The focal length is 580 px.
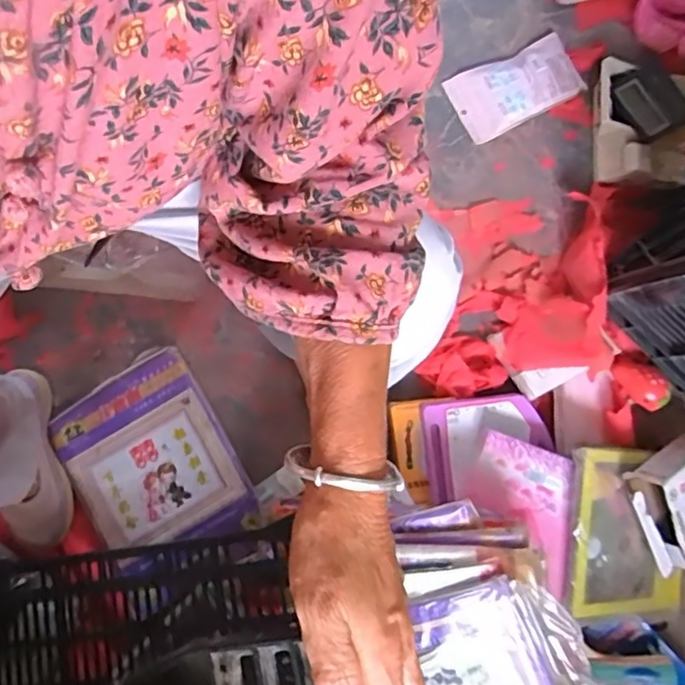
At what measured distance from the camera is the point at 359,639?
0.904ft

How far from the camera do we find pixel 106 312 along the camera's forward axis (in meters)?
0.782

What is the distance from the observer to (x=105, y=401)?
76.6 cm

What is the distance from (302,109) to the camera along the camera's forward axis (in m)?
0.248

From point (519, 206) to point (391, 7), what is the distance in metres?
0.679

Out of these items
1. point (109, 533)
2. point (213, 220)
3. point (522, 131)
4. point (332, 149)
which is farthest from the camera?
point (522, 131)

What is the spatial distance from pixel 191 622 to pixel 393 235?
0.549 m

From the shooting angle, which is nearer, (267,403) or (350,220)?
(350,220)

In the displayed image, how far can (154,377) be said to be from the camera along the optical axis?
2.547 feet

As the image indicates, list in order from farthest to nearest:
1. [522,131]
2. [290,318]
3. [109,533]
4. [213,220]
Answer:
[522,131] → [109,533] → [213,220] → [290,318]

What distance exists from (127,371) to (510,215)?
59.6cm

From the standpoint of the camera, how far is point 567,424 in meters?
0.821

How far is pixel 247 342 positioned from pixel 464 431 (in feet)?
1.006

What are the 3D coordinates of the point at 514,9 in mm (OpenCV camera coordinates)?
(258, -506, 867)

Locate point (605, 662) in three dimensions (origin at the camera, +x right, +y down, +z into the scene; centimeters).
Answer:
(31.0, 38.1, 79.5)

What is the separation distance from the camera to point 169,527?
2.492ft

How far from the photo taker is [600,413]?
835 mm

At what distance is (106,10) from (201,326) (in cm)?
63.8

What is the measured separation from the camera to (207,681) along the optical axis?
0.286 m

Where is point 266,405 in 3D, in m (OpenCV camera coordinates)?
(-0.111, 0.086, 0.825)

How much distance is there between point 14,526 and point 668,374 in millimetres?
896

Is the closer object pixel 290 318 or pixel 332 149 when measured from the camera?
pixel 332 149
